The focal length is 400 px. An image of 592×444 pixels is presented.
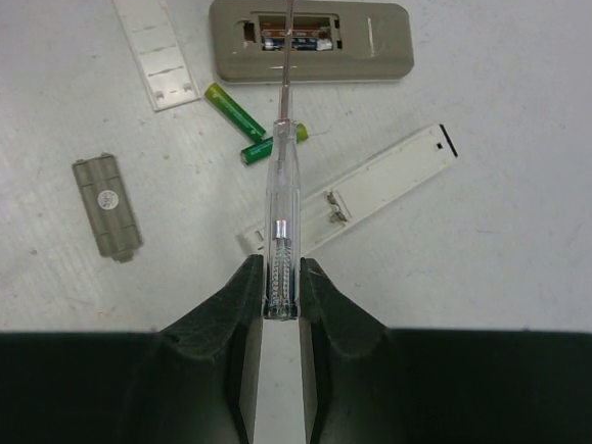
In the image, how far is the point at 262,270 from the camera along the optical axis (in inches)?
5.01

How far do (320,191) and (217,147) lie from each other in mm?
69

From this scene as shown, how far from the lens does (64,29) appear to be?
22.2cm

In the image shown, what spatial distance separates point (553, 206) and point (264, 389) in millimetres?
259

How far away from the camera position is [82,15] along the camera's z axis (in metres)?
0.22

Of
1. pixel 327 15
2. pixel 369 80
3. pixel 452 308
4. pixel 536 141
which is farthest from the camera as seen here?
pixel 536 141

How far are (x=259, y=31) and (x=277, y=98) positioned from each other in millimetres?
41

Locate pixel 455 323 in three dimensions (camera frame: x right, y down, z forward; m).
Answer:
(0.114, 0.072, 0.290)

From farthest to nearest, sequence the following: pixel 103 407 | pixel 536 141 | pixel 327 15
pixel 536 141, pixel 327 15, pixel 103 407

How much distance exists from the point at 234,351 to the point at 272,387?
0.20 meters

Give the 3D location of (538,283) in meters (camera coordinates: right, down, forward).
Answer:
(0.186, 0.047, 0.311)

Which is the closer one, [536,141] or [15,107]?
[15,107]

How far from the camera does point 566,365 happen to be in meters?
0.03

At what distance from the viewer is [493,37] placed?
303 millimetres

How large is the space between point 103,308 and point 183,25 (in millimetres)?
175

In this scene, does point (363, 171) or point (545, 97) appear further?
point (545, 97)

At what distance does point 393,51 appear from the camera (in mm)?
259

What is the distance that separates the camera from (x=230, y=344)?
0.228 feet

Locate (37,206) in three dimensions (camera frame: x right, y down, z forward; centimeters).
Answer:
(-14.2, -0.8, 21.7)

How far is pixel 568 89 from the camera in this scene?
0.32 m

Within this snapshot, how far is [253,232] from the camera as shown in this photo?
24.8 cm

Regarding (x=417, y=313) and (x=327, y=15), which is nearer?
(x=327, y=15)
